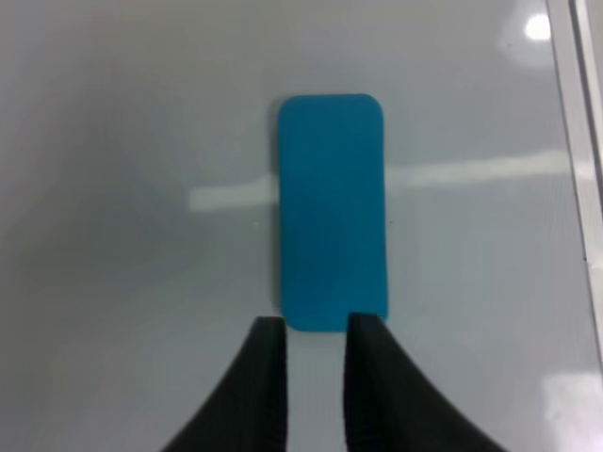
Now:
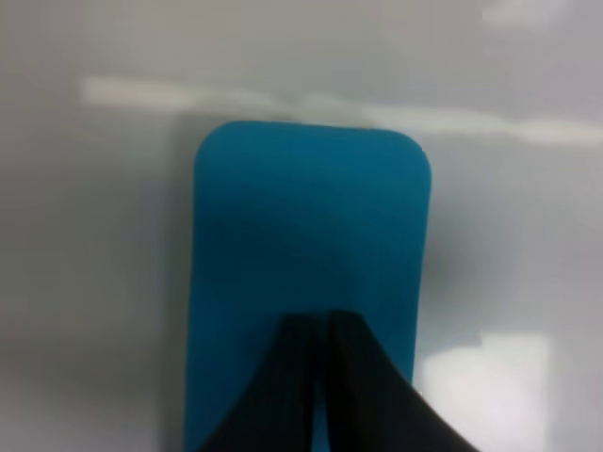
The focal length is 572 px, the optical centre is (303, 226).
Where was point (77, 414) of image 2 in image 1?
on the gripper
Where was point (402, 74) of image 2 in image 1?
[271, 57]
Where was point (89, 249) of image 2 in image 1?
[148, 156]
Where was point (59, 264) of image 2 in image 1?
[137, 164]
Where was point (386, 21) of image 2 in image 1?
[260, 37]
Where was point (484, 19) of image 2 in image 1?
[302, 27]
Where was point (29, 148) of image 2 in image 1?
[120, 118]
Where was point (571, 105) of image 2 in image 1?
[349, 55]
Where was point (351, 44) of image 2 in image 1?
[246, 49]
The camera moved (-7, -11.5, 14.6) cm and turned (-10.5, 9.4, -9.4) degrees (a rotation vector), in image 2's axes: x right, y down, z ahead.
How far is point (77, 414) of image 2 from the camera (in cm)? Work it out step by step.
In image 1: it moves with the camera, so can't triangulate
Depth: about 8.4 cm
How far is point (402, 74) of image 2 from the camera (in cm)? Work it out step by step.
In image 1: (271, 57)
Lens distortion: small
Without the rotation = (271, 57) rotated by (10.5, -9.4, 9.4) degrees = (209, -81)
Parallax in x = 209 - 402 = -193 px
Pixels from centre = 209 - 303 = -94 px
Depth = (focal length * move right - pixels from centre * move ahead) / parallax = (572 * (-7) - (-94) * 14.6) / (-193) = (-4004 - (-1372.4)) / (-193) = -2631.6 / (-193) = 13.6 cm
